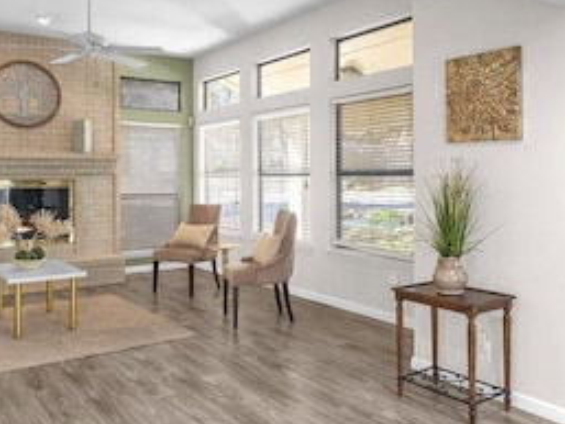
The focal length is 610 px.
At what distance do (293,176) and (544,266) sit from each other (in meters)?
3.61

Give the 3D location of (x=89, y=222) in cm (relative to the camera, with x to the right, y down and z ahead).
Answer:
(-227, 11, 740)

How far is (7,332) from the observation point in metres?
5.01

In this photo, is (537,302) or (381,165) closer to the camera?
(537,302)

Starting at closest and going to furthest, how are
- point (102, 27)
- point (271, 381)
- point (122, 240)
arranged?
point (271, 381) < point (102, 27) < point (122, 240)

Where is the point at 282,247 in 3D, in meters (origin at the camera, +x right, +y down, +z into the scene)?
(0.01, 0.29, 5.30)

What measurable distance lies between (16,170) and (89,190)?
0.83 metres

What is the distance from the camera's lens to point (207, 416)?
331cm

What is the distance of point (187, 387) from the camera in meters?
3.73

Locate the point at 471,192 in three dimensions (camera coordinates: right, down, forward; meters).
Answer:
(1.11, -0.12, 3.54)

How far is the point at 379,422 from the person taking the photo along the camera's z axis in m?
3.19

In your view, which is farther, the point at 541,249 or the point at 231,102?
the point at 231,102

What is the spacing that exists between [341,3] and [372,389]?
3.54 metres

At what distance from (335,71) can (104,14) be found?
231cm

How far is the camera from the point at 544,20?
10.2 ft

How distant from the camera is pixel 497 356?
11.5 feet

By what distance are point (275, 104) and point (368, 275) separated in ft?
7.19

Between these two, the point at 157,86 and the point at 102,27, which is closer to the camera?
the point at 102,27

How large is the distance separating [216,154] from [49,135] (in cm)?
201

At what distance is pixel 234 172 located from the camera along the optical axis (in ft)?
25.0

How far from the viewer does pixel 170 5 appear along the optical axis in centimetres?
567

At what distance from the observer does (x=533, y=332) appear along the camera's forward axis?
328 centimetres

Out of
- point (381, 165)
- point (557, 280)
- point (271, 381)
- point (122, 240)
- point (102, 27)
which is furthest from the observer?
point (122, 240)
